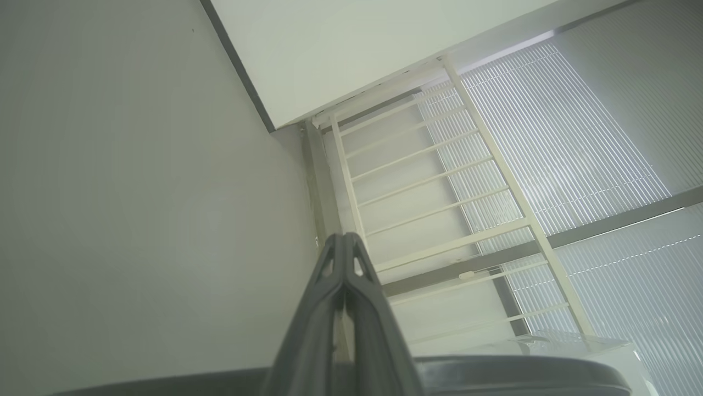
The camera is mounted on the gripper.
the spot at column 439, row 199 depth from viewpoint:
133 cm
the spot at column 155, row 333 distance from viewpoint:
56 cm
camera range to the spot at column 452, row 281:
125 cm
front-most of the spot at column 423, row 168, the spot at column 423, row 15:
the spot at column 423, row 15
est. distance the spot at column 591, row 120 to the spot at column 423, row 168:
85 cm
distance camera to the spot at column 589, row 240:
115 cm
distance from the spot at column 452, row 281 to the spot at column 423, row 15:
118 cm
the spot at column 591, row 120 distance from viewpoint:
128 cm
